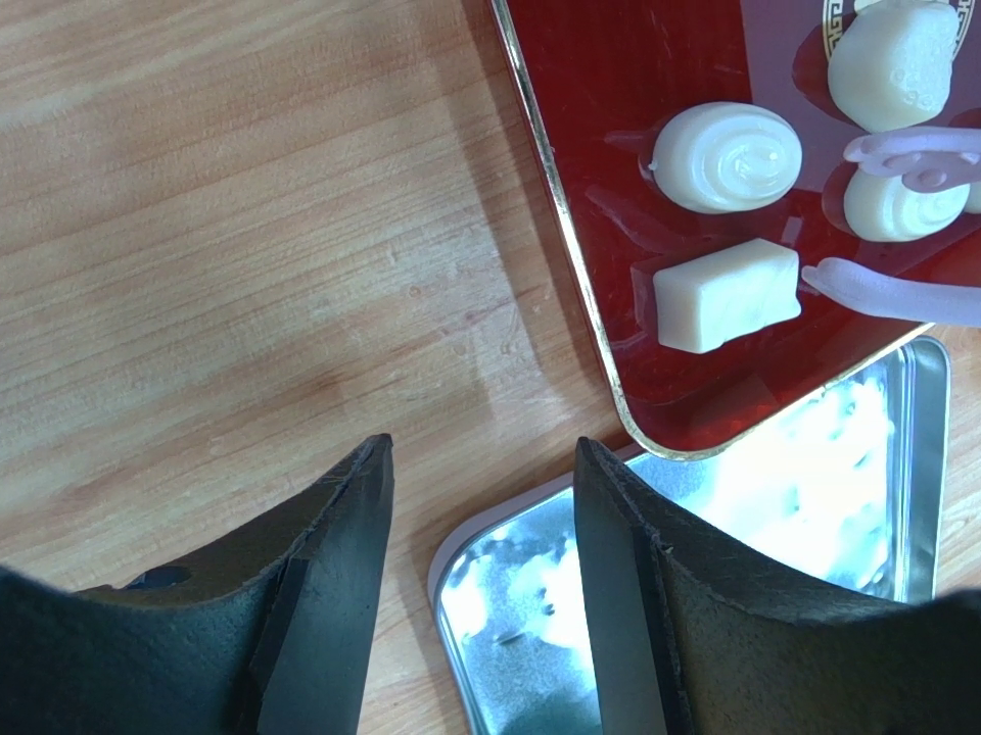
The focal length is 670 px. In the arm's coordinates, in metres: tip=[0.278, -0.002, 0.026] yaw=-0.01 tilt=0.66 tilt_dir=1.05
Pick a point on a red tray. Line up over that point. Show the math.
Red tray: pixel (615, 62)
Spot straight below the gripper: (454, 426)
Offset right in the picture: about 0.038 m
Offset up in the picture: about 0.085 m
Picture right, in the arm's axes = (cos(yaw), sin(yaw)) = (cos(-0.01), sin(-0.01)) = (1.000, -0.010)
Picture up, in the arm's axes = (-sin(yaw), cos(yaw)) = (0.010, 1.000)
Move = offset right * picture right + offset up * picture up = 0.038 * (1.000, -0.010) + 0.085 * (0.010, 1.000) = (0.039, 0.085) m
Goal = tip + move = (0.278, -0.002) + (0.039, 0.085) = (0.317, 0.083) m
Length of the move = sqrt(0.039^2 + 0.085^2) = 0.094 m
Lined up before moving (within 0.02 m)? 0.094 >= 0.02, so no
